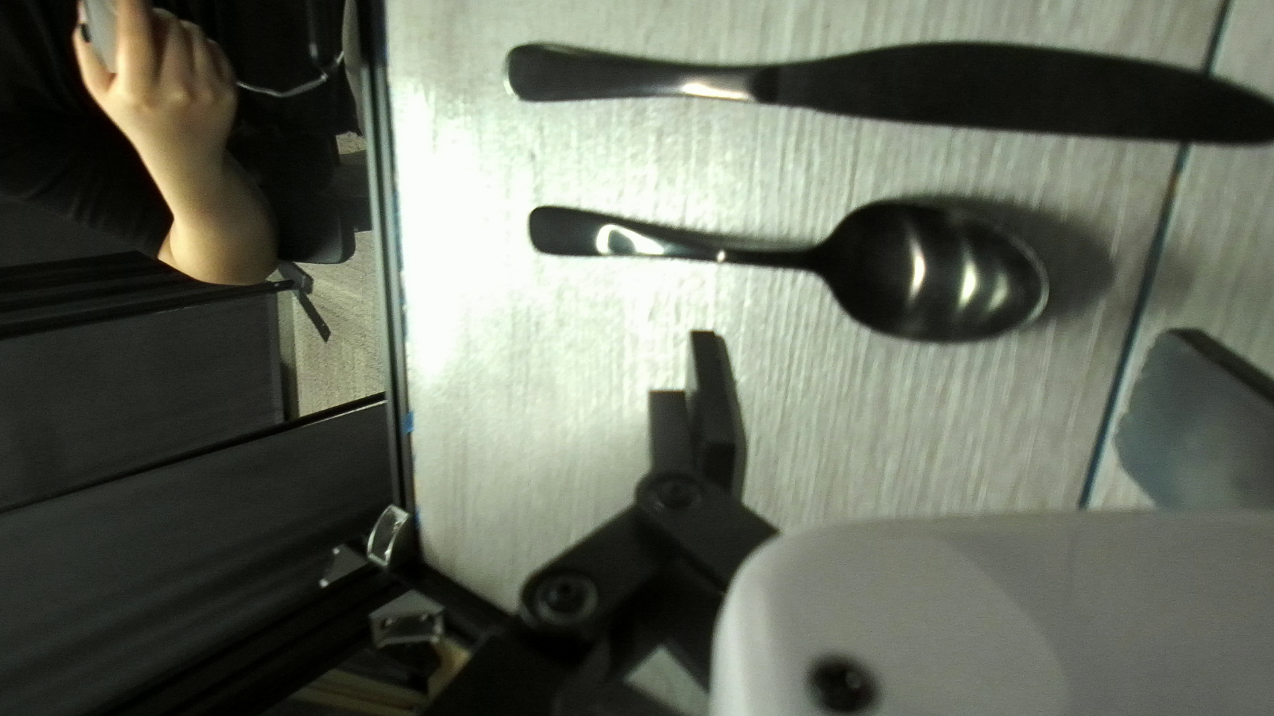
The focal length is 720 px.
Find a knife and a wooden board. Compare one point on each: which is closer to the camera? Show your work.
Knife: at (984, 85), depth ≈ 18.5 cm
Wooden board: at (900, 428), depth ≈ 22.1 cm
Depths: 18.5 < 22.1
Closer: knife
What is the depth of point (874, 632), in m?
0.072
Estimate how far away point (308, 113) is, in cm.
73.6
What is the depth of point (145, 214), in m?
0.723
